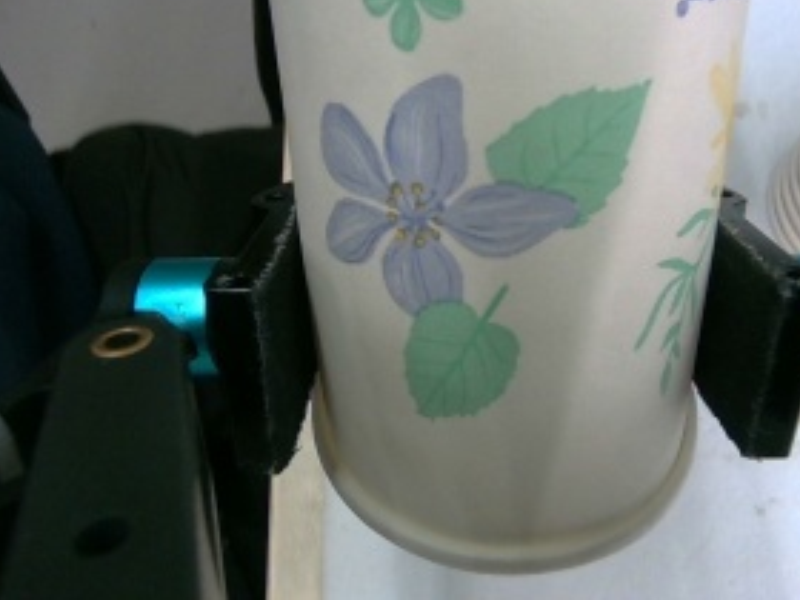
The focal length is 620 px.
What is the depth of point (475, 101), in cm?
6.5
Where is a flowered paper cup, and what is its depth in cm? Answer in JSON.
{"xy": [507, 47], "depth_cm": 6.2}
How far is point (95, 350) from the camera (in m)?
0.07
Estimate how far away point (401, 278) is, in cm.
7.5
